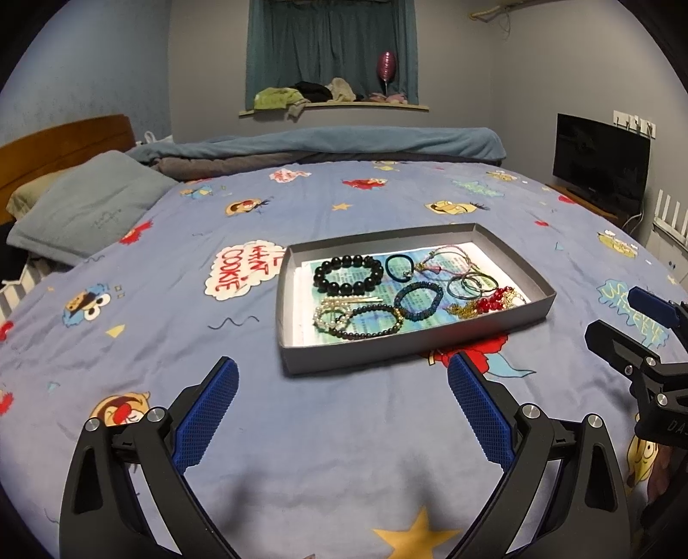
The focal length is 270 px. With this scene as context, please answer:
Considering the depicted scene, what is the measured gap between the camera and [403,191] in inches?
25.55

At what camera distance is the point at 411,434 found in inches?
6.50

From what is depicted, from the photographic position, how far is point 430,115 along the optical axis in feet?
6.33

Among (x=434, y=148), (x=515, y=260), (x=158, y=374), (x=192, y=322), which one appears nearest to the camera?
(x=158, y=374)

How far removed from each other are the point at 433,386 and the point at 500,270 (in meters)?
0.22

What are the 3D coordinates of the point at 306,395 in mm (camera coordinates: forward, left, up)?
(202, 30, -92)

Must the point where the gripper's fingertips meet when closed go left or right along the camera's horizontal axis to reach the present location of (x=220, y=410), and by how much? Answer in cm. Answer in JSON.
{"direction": "left", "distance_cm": 4.5}

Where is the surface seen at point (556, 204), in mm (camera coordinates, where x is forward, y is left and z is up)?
(589, -651, 243)

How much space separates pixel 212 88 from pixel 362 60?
1543mm

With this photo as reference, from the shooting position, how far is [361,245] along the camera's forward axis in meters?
0.37

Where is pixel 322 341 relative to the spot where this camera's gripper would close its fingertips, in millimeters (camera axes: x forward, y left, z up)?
(119, 20, -21)

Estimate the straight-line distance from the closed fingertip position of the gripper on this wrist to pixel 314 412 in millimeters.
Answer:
90

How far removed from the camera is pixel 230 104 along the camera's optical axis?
5.526ft

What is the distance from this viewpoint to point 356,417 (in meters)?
0.18

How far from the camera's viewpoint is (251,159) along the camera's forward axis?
3.179ft

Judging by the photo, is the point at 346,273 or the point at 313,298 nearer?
the point at 313,298

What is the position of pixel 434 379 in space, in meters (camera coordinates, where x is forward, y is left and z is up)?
(0.202, -0.076, -0.080)

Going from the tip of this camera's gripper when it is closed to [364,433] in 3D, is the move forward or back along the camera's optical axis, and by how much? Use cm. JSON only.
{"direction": "forward", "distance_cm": 4.0}

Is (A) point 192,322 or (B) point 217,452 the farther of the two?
(A) point 192,322

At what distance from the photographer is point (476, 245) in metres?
0.38

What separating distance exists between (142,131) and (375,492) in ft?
7.16

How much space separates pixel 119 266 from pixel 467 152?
133.2 centimetres

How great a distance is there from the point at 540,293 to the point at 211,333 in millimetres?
381

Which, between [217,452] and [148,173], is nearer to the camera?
[217,452]

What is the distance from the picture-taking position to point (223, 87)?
1578 mm

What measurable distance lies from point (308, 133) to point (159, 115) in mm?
1534

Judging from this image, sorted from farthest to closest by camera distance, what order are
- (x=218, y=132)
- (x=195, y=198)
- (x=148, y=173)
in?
(x=218, y=132) > (x=148, y=173) > (x=195, y=198)
